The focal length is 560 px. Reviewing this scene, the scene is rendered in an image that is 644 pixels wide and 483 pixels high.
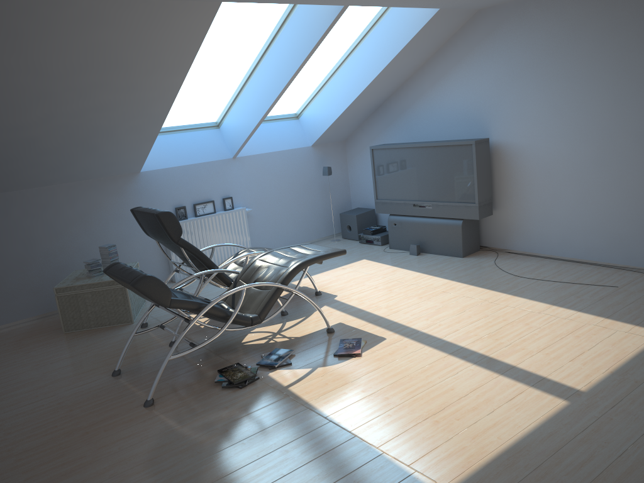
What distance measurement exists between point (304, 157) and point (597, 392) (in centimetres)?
585

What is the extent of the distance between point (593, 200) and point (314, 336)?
3.39 m

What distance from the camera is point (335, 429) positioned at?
3504 millimetres

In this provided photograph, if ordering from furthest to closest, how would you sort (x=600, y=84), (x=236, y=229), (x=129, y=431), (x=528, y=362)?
(x=236, y=229), (x=600, y=84), (x=528, y=362), (x=129, y=431)

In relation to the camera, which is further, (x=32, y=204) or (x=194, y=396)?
(x=32, y=204)

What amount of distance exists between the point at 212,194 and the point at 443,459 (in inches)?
215

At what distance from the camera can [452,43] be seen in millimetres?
6983

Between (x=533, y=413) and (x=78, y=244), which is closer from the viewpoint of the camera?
(x=533, y=413)

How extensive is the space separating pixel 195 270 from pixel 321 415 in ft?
7.33

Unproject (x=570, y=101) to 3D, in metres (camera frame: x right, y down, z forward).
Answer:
(2.66, -1.49, 5.96)

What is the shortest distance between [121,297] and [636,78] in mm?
5633

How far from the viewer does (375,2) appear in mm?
5434

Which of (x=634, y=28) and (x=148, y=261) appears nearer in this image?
(x=634, y=28)

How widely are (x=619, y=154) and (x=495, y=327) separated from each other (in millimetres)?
2411

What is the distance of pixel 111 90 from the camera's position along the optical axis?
519 centimetres

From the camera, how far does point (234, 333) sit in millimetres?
5343

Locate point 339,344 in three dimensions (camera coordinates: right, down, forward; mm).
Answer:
(147, 873, 4734)

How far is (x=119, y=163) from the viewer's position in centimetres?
663

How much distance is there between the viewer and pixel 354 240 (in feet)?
28.4

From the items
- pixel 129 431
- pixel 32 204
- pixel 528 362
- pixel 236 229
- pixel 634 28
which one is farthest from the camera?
pixel 236 229

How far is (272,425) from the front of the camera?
3.64m

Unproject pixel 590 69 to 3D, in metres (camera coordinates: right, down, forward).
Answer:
(2.76, -1.76, 5.72)

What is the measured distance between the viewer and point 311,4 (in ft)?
16.8
